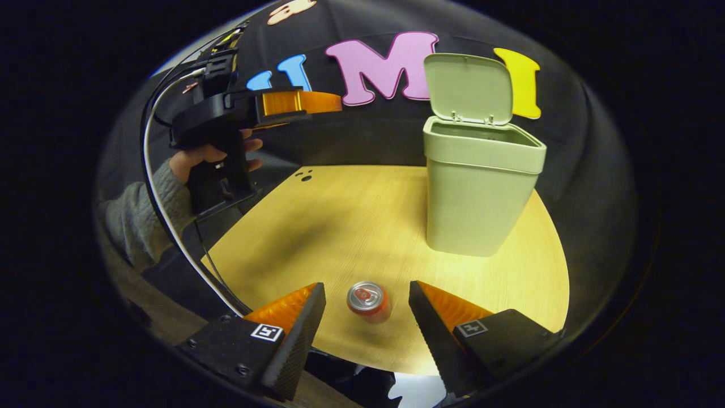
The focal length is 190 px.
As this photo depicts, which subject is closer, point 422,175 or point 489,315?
point 489,315

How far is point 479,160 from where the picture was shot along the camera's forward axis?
0.204 m

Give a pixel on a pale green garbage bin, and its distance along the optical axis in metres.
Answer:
(478, 196), 0.240 metres

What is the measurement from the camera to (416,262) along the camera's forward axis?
35.3cm

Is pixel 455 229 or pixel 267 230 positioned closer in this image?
pixel 455 229

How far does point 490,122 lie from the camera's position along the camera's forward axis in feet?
0.921

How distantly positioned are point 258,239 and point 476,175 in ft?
1.975

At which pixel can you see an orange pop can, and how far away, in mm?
[369,300], 209 mm

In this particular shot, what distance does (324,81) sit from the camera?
45.2 centimetres

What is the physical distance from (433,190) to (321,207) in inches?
15.74

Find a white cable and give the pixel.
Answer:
[171, 227]

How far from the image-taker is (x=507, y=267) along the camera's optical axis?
10.78 inches

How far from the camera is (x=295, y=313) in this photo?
3.68 inches

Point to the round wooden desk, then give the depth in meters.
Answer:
(351, 227), 0.486 meters

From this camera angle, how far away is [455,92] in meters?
0.267

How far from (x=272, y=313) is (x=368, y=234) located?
0.371 metres

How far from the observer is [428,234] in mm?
363

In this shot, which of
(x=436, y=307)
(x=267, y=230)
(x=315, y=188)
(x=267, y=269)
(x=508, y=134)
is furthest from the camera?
(x=315, y=188)

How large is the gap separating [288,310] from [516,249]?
1.483ft

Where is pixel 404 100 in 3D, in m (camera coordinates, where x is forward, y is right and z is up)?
(0.454, 0.127, 0.378)

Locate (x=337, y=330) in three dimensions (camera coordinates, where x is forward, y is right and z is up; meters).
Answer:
(0.258, -0.045, -0.246)
